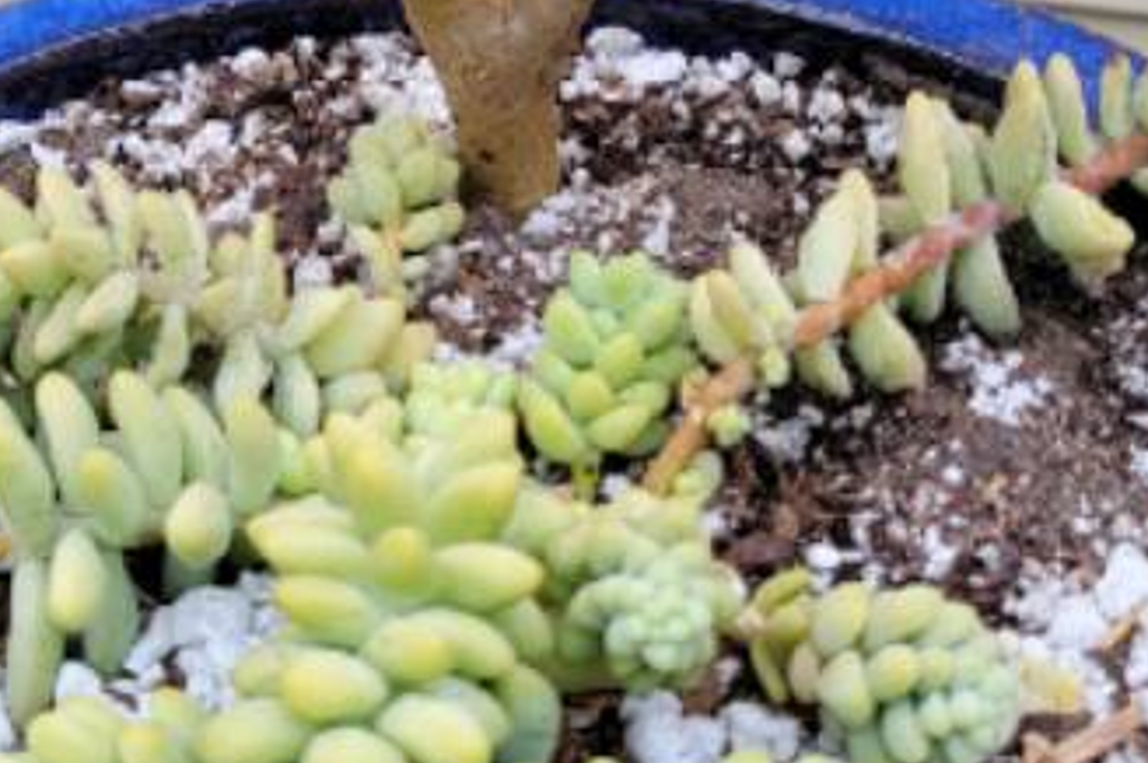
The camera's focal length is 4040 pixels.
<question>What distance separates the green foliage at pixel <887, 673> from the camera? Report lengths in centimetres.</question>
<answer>68.2 cm</answer>
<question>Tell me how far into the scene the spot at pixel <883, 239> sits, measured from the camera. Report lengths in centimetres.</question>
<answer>79.6 cm</answer>
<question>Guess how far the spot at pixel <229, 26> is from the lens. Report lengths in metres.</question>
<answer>0.905 m</answer>
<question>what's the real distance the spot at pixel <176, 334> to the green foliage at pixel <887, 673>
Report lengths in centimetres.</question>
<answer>14.9 cm</answer>
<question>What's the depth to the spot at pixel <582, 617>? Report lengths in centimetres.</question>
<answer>67.4 cm</answer>
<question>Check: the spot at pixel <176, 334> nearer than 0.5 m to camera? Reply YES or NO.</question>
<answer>NO</answer>
